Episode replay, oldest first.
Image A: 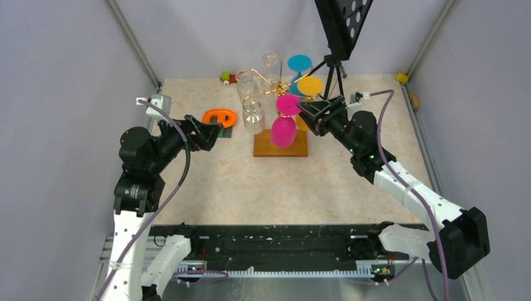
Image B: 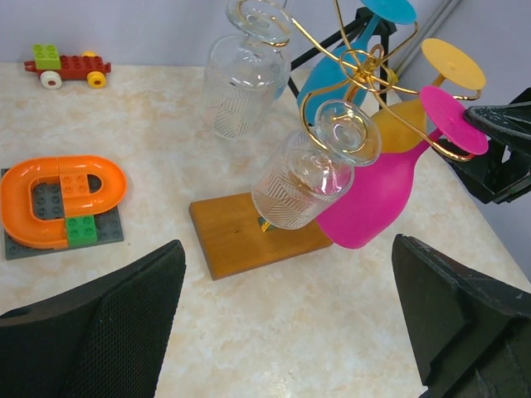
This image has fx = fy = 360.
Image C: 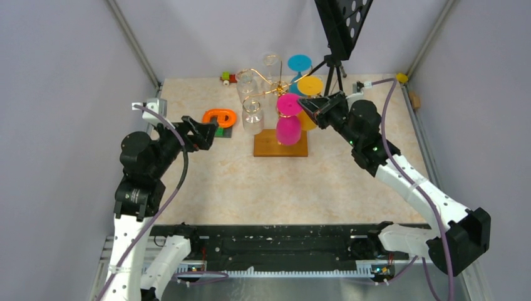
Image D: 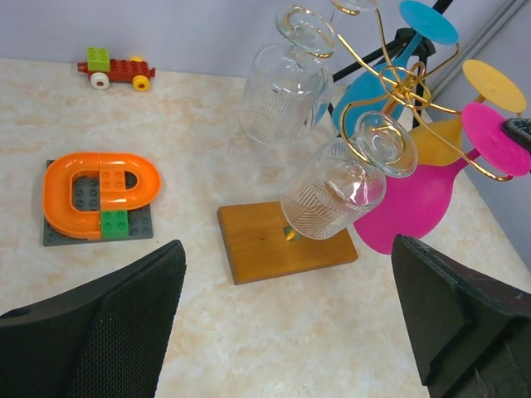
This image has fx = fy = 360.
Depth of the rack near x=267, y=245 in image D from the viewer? Approx. 54.3 cm
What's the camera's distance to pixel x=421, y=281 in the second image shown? Approx. 11.3 cm
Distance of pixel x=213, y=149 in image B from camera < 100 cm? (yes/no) Yes
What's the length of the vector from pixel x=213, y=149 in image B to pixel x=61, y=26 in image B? Approx. 29.5 cm
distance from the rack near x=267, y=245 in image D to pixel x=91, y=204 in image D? Approx. 24.7 cm
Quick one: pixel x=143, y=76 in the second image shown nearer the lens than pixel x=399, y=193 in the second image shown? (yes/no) No
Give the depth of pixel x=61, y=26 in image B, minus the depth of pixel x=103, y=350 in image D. 49.2 cm
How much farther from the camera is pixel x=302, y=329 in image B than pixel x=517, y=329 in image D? 45.1 cm
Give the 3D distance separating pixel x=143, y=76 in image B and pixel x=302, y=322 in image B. Approx. 51.7 cm
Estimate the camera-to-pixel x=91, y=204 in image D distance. Approx. 49.5 cm
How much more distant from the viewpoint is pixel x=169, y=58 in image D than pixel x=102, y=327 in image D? Approx. 59.6 cm
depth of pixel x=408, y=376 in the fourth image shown Approx. 52.2 cm
